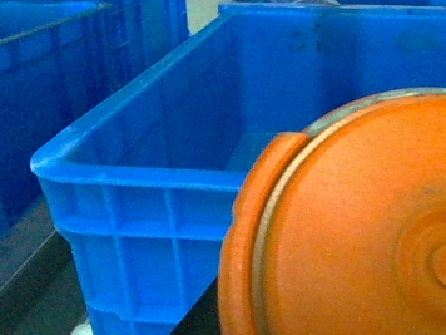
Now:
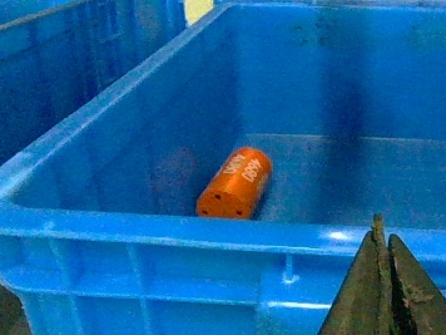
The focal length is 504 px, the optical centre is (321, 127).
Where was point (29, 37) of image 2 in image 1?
[51, 41]
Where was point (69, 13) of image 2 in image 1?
[86, 21]
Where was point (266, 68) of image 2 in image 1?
[267, 71]
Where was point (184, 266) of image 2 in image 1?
[209, 211]
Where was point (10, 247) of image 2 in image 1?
[66, 199]
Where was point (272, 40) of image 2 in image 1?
[273, 45]
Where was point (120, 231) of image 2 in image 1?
[159, 180]
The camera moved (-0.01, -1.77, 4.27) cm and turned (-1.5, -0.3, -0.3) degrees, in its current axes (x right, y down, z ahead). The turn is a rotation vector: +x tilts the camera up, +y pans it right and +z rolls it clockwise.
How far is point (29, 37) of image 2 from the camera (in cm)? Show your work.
Match in image 1: (51, 41)
Lens distortion: small
Corrected for the turn = (51, 41) rotated by (1.5, 0.3, 0.3) degrees = (54, 26)
Parallax in x = 54 − 29 = 25 px
Pixels from centre = 54 − 321 = -267 px
Depth = (focal length × move right − pixels from centre × move ahead) ÷ parallax = (504 × (-0.01) − (-267) × 4.27) ÷ 25 = (-5.04 − (-1140.09)) ÷ 25 = 1135.05 ÷ 25 = 45.4 cm
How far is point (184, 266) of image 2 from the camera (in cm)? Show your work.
Match in image 1: (209, 211)
Lens distortion: small
Corrected for the turn = (209, 211) rotated by (1.5, 0.3, 0.3) degrees = (212, 197)
Parallax in y = 197 − 266 = -69 px
Pixels from centre = 197 − 127 = 70 px
Depth = (focal length × move down − pixels from centre × move ahead) ÷ parallax = (504 × (-1.77) − 70 × 4.27) ÷ (-69) = (-892.08 − 298.9) ÷ (-69) = -1190.98 ÷ (-69) = 17.3 cm
